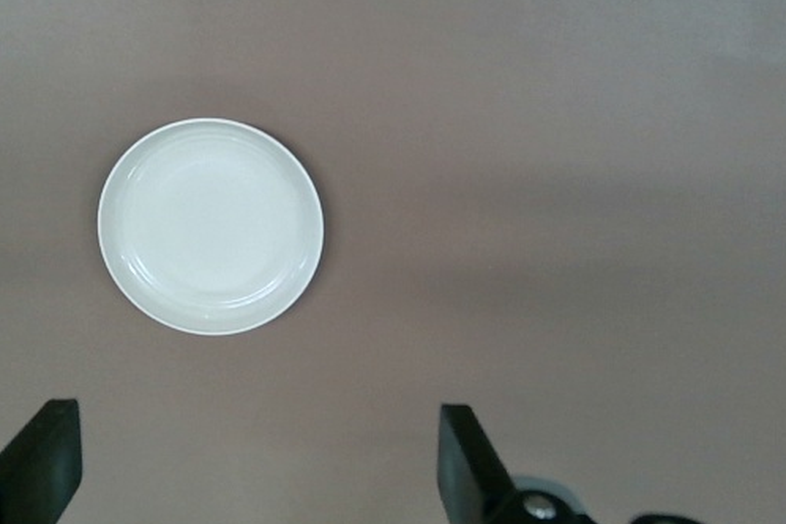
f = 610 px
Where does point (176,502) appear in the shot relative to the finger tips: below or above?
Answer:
Below
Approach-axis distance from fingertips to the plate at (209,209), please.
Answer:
0.397 metres
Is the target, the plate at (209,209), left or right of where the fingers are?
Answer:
Left
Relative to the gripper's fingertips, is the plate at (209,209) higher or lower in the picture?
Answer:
Higher
